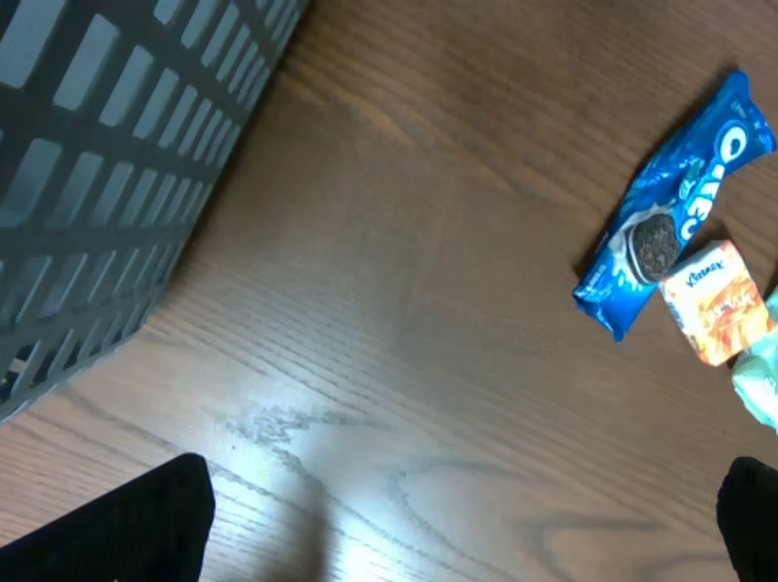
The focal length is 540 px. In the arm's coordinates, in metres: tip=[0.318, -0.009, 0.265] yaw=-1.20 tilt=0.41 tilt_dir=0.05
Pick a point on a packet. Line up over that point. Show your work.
Packet: pixel (727, 137)
Going straight down, the gripper lands at: (406, 319)
Error right in the image ≈ 0.204 m
Error up in the image ≈ 0.121 m
Image right, in the arm's axes = (cos(yaw), sin(yaw)) = (cos(-1.20), sin(-1.20)) = (0.362, -0.932)
Image up, in the arm's axes = (-sin(yaw), cos(yaw)) = (0.932, 0.362)
Move = error right × image right + error up × image up = 0.204 × (0.362, -0.932) + 0.121 × (0.932, 0.362) = (0.187, -0.146) m
Target = tip + move = (0.318, -0.009) + (0.187, -0.146) = (0.505, -0.155) m
Distance to move = √(0.187² + (-0.146)²) = 0.237 m
Lined up before the move (within 0.02 m)? 0.237 ≥ 0.02, so no
